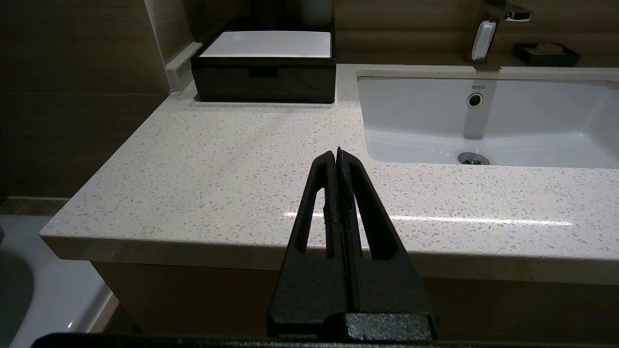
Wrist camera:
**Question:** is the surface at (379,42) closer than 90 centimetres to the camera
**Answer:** Yes

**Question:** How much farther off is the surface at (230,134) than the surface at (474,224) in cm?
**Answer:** 12.8 centimetres

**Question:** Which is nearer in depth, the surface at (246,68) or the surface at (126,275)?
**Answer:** The surface at (126,275)

